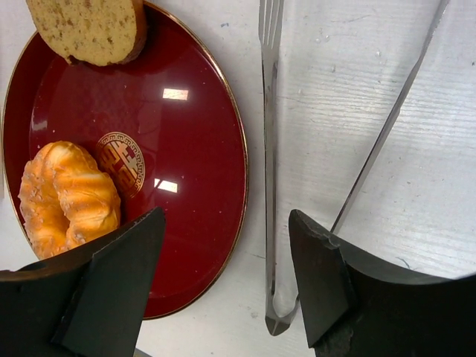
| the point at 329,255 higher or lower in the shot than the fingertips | lower |
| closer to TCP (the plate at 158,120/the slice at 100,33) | the plate |
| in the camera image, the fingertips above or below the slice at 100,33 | below |
